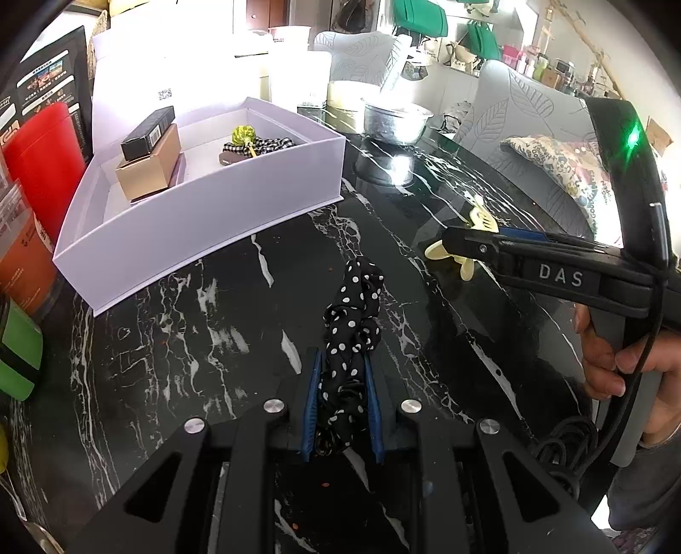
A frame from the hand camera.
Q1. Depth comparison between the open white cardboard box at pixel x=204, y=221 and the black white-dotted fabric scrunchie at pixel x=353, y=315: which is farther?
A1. open white cardboard box

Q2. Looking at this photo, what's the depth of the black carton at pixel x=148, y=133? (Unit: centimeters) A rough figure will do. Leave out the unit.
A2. 15

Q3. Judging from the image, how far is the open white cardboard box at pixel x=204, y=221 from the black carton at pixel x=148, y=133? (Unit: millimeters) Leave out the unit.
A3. 113

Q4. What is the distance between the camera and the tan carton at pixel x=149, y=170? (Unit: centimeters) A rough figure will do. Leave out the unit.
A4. 16

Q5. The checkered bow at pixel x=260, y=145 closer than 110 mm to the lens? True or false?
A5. false

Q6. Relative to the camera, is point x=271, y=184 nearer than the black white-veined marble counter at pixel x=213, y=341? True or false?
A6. false

